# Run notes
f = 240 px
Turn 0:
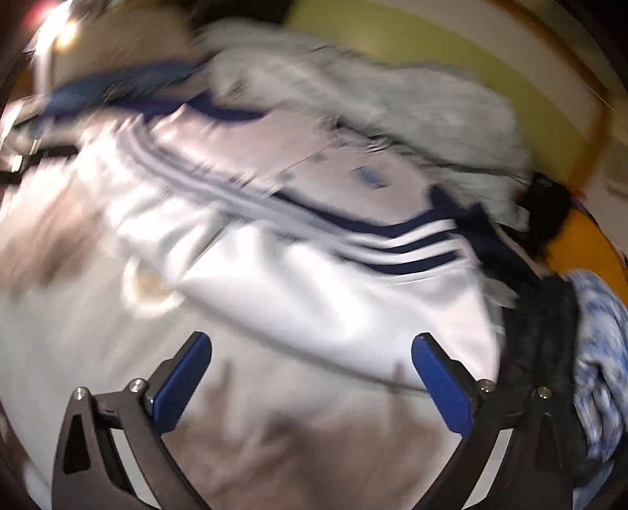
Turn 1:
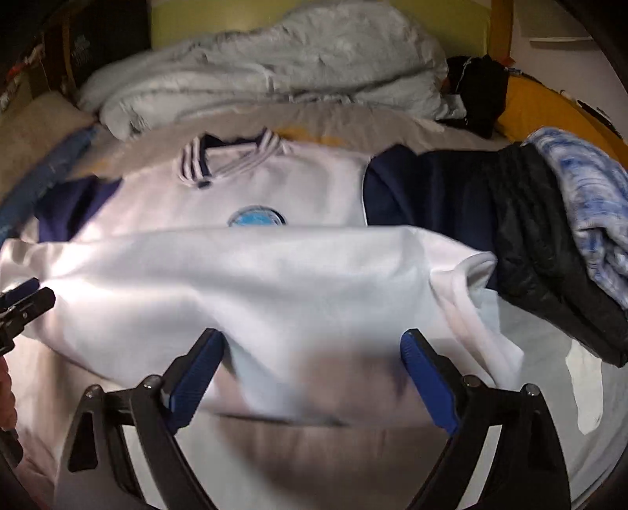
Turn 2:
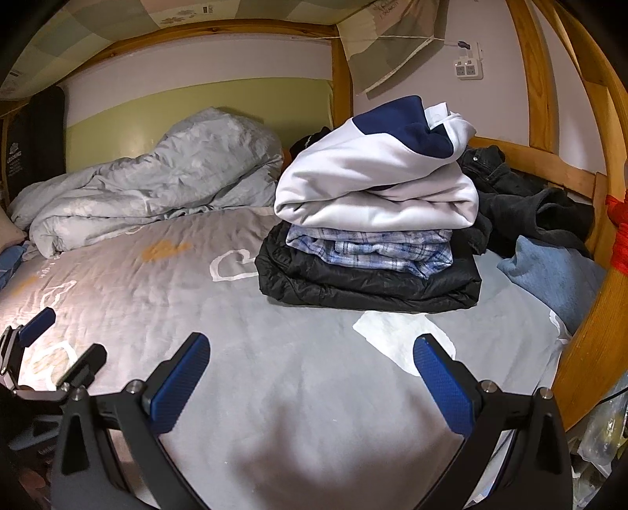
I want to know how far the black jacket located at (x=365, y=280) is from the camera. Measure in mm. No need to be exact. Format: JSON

{"result_mm": 258}

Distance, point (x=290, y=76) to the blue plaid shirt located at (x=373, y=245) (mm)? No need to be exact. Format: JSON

{"result_mm": 1235}

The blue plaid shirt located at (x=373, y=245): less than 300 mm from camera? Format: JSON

{"result": true}

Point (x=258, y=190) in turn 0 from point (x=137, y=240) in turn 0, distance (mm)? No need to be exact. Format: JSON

{"result_mm": 148}

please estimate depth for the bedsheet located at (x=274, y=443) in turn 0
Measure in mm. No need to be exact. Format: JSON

{"result_mm": 107}

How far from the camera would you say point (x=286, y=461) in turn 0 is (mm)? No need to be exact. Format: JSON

{"result_mm": 102}

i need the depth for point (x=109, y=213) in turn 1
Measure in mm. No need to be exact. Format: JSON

{"result_mm": 268}

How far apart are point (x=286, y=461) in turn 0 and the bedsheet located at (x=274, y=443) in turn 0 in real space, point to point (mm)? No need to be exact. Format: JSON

{"result_mm": 14}

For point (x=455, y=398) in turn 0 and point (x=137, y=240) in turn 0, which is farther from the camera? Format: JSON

{"result": "point (x=137, y=240) in turn 0"}

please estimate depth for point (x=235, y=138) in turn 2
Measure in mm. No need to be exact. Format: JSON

{"result_mm": 702}

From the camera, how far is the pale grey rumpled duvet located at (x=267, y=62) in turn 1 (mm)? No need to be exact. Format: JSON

{"result_mm": 442}

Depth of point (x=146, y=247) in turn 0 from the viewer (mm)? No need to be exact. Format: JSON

{"result_mm": 169}

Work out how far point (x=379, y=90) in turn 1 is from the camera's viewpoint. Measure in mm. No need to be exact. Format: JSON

{"result_mm": 458}

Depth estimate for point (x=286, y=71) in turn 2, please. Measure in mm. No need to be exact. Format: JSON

{"result_mm": 961}

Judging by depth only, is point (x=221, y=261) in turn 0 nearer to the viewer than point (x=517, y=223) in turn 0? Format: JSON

{"result": true}

